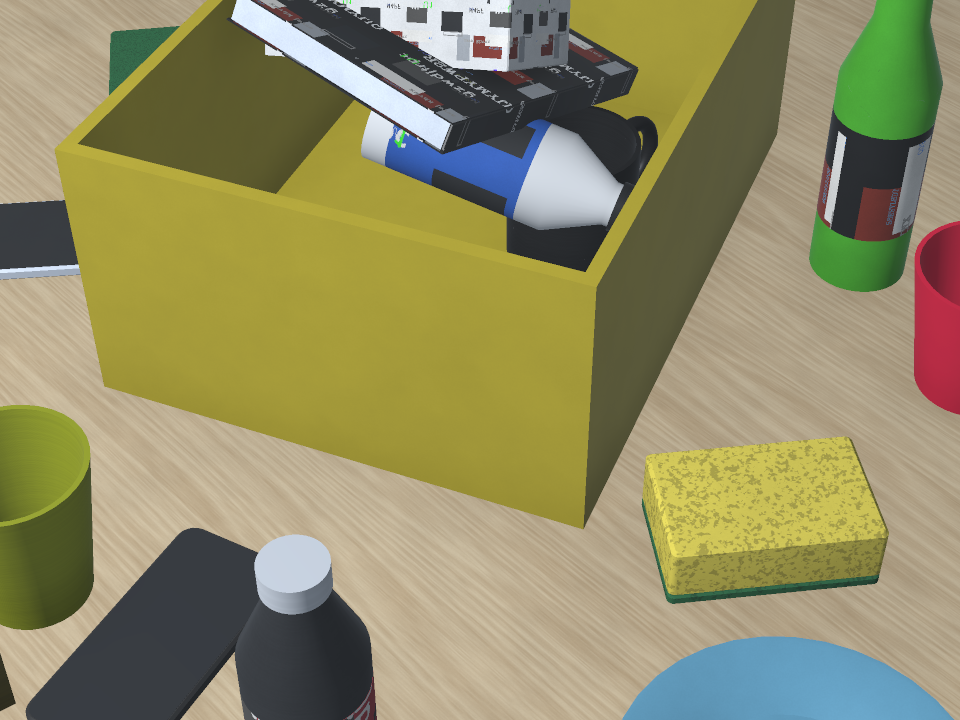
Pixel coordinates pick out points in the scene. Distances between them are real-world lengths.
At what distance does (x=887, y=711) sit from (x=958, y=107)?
0.550 metres

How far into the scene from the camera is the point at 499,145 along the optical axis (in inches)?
37.53

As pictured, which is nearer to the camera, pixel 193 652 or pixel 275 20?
pixel 193 652

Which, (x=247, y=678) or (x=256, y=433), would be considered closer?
(x=247, y=678)

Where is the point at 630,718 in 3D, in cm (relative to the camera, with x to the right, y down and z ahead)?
(7.1, 17.0, 80.5)

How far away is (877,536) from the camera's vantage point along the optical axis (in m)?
0.861

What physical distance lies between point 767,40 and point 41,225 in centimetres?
47.9

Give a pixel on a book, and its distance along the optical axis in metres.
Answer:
(427, 81), 0.915 metres

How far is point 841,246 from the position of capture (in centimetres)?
104.5

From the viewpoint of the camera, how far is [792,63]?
125.7cm

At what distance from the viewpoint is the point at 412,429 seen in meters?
0.919

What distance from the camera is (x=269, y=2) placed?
92.9 centimetres

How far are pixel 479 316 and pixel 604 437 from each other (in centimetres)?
11.1

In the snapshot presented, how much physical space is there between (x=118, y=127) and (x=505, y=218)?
288 mm

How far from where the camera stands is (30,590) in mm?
841

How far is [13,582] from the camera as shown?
2.733 feet

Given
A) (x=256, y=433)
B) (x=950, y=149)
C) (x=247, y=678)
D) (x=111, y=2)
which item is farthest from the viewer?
(x=111, y=2)

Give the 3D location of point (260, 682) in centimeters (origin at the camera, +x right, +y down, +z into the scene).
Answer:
(-8.8, 13.0, 68.3)
